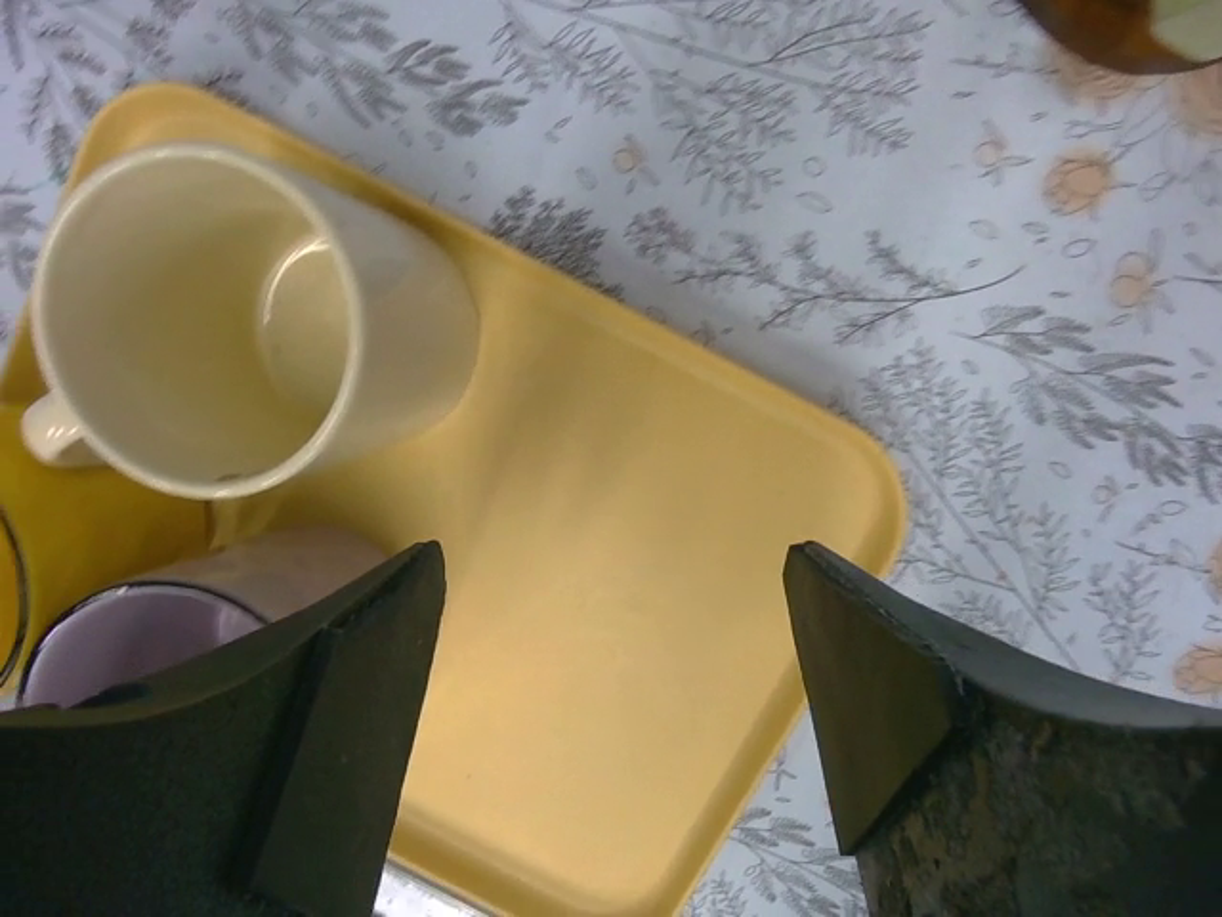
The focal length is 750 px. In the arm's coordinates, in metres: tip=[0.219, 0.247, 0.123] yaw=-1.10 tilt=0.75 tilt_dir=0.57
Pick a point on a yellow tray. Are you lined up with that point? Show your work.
Yellow tray: at (617, 488)
Spot straight below the gripper: (649, 480)
Offset right in the picture ≈ -0.010 m
Offset up in the picture ≈ -0.003 m
Picture right, in the arm's axes = (cos(yaw), sin(yaw)) = (cos(-1.10), sin(-1.10)) = (0.454, -0.891)
Picture up, in the arm's axes = (-sin(yaw), cos(yaw)) = (0.891, 0.454)
Move = offset right × picture right + offset up × picture up = -0.010 × (0.454, -0.891) + (-0.003) × (0.891, 0.454) = (-0.007, 0.008) m
New position = tip + move = (0.219, 0.247) + (-0.007, 0.008) = (0.212, 0.255) m
Distance to move = √((-0.007)² + 0.008²) = 0.011 m
Lined up (within 0.02 m)? 0.011 < 0.02, so yes
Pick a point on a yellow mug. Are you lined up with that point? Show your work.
Yellow mug: at (83, 530)
Spot straight below the gripper: (649, 480)
Offset right in the picture ≈ -0.159 m
Offset up in the picture ≈ -0.006 m
Picture right, in the arm's axes = (cos(yaw), sin(yaw)) = (cos(-1.10), sin(-1.10)) = (0.454, -0.891)
Picture up, in the arm's axes = (-sin(yaw), cos(yaw)) = (0.891, 0.454)
Move = offset right × picture right + offset up × picture up = -0.159 × (0.454, -0.891) + (-0.006) × (0.891, 0.454) = (-0.078, 0.139) m
New position = tip + move = (0.219, 0.247) + (-0.078, 0.139) = (0.141, 0.386) m
Distance to move = √((-0.078)² + 0.139²) = 0.159 m
Lined up (within 0.02 m)? 0.159 ≥ 0.02, so no
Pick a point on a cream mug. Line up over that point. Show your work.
Cream mug: at (243, 325)
Spot straight below the gripper: (649, 480)
Offset right in the picture ≈ -0.133 m
Offset up in the picture ≈ 0.054 m
Picture right, in the arm's axes = (cos(yaw), sin(yaw)) = (cos(-1.10), sin(-1.10)) = (0.454, -0.891)
Picture up, in the arm's axes = (-sin(yaw), cos(yaw)) = (0.891, 0.454)
Move = offset right × picture right + offset up × picture up = -0.133 × (0.454, -0.891) + 0.054 × (0.891, 0.454) = (-0.012, 0.143) m
New position = tip + move = (0.219, 0.247) + (-0.012, 0.143) = (0.207, 0.390) m
Distance to move = √((-0.012)² + 0.143²) = 0.144 m
Lined up before the move (within 0.02 m)? 0.144 ≥ 0.02, so no
